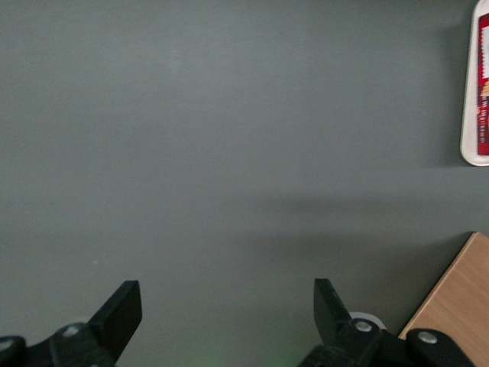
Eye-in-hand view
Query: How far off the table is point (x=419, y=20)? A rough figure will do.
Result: approx. 0 inches
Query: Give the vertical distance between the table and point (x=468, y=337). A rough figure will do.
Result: approx. 3 inches
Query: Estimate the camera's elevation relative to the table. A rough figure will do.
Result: approx. 20 inches
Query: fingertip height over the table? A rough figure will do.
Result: approx. 14 inches
